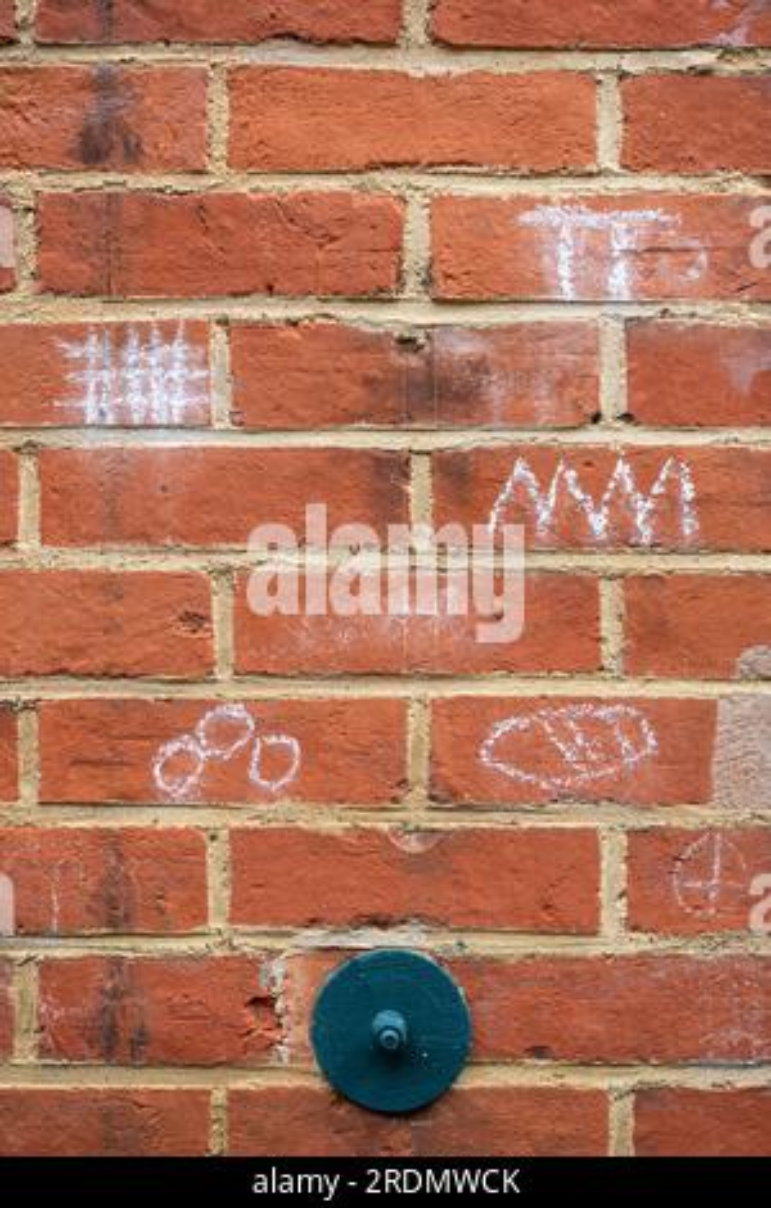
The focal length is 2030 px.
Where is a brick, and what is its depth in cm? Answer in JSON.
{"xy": [425, 1129], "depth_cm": 116.8}
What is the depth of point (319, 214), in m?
1.142
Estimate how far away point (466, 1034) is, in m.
1.156
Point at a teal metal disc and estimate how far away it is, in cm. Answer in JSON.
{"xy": [391, 1031], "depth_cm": 114.2}
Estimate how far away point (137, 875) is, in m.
1.154
